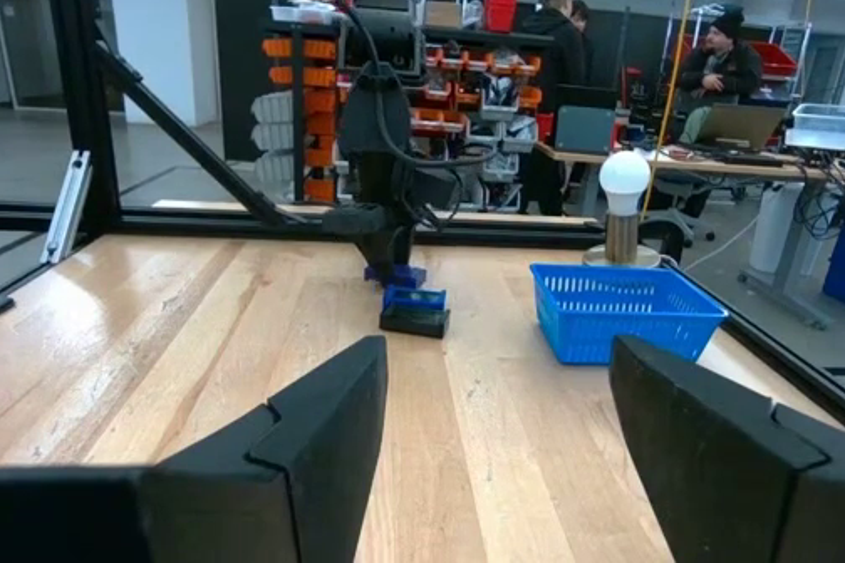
### Say how far the tool tip is from the blue tray at (x=627, y=314).
a: 14.9 inches
b: 9.0 inches
c: 40.5 inches
d: 24.5 inches
a: 14.9 inches

